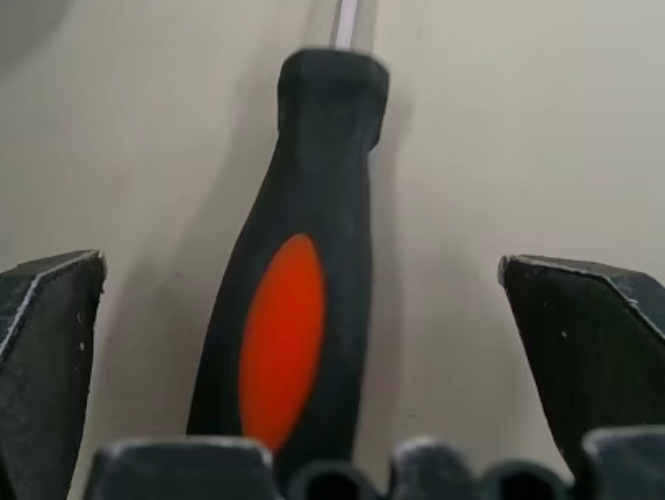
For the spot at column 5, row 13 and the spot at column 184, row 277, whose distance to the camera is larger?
The spot at column 5, row 13.
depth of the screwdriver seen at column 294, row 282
About 10.0 centimeters.
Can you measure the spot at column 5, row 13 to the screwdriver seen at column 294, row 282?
About 10.1 centimeters.
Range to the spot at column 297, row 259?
About 10.2 centimeters.
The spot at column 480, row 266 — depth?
About 12.0 centimeters.
